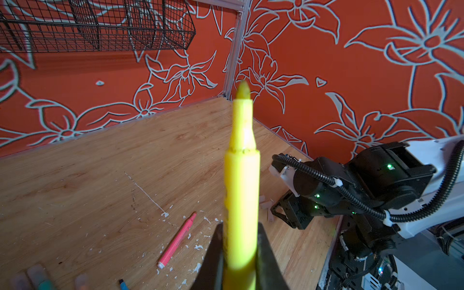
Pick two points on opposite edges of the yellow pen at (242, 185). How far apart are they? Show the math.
True size ≈ 1.3 cm
Opposite edges: (225, 185), (259, 185)
Apparent size = 259 - 225 = 34 px
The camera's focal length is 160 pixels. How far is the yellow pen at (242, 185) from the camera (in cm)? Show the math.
Depth = focal length * true size / apparent size = 160 * 1.3 / 34 = 6.1 cm
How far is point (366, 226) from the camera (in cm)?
37.4
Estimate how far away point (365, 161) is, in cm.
27.5
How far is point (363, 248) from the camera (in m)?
0.402
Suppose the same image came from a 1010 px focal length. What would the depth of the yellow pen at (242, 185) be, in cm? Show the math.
Depth = focal length * true size / apparent size = 1010 * 1.3 / 34 = 38.6 cm
